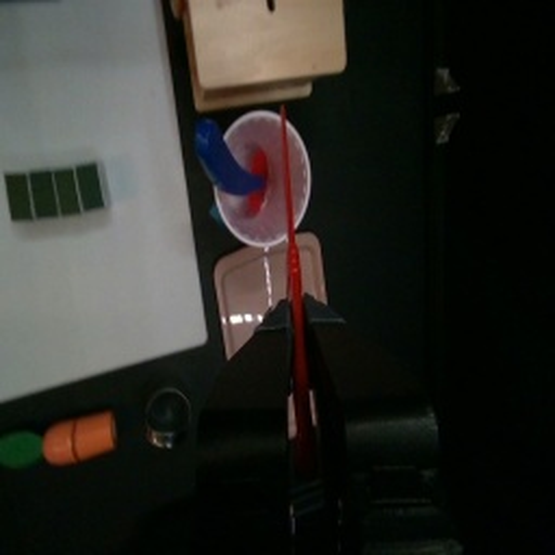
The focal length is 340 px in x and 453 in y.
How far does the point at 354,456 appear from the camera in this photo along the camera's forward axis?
7.2cm

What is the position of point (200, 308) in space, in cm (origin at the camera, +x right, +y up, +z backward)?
(-10.5, -3.1, -45.2)

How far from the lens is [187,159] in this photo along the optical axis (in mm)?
425

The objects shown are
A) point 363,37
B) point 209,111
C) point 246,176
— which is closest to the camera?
point 246,176

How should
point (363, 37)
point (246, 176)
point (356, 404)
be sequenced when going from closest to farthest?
point (356, 404) → point (246, 176) → point (363, 37)

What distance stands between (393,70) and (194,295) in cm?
36.8

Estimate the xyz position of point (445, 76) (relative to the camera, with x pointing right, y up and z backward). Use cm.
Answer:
(23.5, 21.4, -47.6)

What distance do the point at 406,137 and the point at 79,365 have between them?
50.6cm

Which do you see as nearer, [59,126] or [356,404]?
[356,404]

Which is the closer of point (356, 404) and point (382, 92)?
point (356, 404)

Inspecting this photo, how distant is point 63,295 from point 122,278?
68 millimetres

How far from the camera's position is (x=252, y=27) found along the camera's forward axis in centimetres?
32.6

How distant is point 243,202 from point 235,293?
10.3 centimetres

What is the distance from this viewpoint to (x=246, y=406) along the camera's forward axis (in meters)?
0.076

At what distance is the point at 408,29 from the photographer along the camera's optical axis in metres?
0.481

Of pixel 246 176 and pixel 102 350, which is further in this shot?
pixel 102 350

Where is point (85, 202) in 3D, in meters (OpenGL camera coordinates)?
(-0.208, 0.061, -0.361)

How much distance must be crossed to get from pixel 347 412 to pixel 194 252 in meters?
0.390

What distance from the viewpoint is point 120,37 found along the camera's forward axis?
0.388 metres

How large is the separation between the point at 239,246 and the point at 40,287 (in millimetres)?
241

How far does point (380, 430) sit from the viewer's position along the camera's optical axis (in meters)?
0.072

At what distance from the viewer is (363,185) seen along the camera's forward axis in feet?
1.617

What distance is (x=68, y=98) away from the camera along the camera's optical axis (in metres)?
0.382
